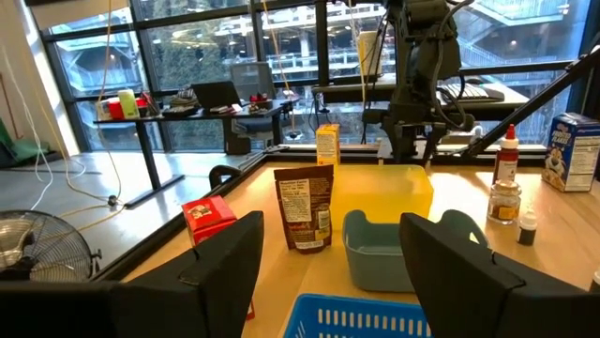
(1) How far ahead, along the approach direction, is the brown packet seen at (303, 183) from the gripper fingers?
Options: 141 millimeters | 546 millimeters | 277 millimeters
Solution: 277 millimeters
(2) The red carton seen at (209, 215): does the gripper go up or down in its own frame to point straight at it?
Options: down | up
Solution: down
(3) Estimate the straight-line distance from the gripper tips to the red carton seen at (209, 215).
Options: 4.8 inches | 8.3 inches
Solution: 8.3 inches
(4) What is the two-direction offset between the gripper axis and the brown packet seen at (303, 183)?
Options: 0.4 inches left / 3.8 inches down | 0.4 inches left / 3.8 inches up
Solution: 0.4 inches left / 3.8 inches down
